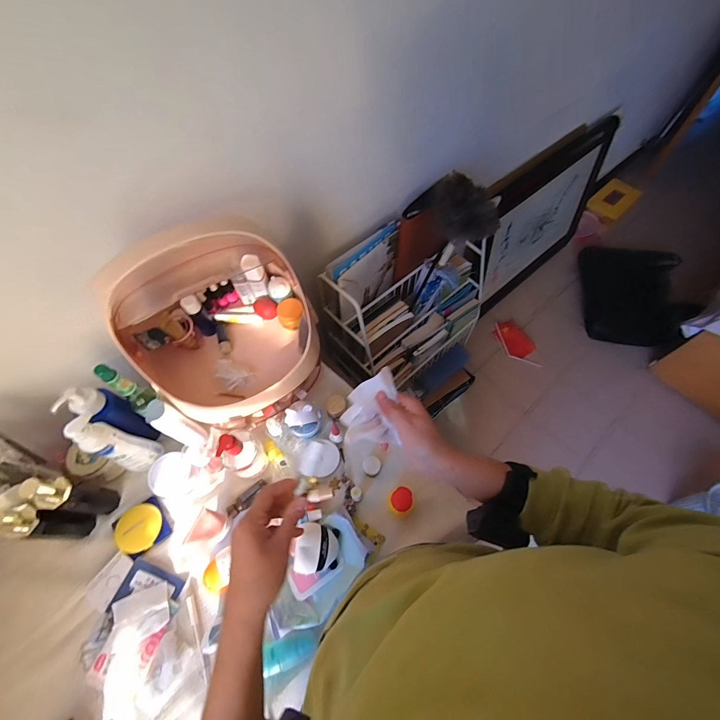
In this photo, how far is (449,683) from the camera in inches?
8.47

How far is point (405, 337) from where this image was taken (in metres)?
1.098

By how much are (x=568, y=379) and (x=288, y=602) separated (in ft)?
5.014

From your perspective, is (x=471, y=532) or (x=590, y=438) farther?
(x=590, y=438)

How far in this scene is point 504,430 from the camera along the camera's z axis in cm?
152.6

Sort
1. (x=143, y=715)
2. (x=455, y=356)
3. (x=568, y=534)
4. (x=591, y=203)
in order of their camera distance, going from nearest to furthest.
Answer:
(x=568, y=534)
(x=143, y=715)
(x=455, y=356)
(x=591, y=203)

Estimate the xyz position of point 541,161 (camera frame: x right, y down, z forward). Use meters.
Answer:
(0.690, -0.751, 1.308)

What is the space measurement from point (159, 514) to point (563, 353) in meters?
1.699

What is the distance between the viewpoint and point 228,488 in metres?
0.667

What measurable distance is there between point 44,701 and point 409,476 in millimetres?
659

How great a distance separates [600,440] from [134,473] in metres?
1.669

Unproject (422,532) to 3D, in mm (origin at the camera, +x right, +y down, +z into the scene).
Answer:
(115, 316, 627)

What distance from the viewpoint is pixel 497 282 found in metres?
1.608

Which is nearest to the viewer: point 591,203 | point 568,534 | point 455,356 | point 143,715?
point 568,534

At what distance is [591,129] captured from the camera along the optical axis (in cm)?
142.9

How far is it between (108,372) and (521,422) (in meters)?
1.528

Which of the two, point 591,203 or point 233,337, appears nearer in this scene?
point 233,337

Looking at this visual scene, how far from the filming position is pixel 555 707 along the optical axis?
17.9cm

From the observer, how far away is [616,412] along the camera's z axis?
4.953ft

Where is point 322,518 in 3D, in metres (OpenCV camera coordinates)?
(-0.067, 0.286, 0.626)

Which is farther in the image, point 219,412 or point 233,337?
point 233,337

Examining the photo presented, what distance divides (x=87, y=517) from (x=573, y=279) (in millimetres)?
2198

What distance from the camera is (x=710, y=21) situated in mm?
1313
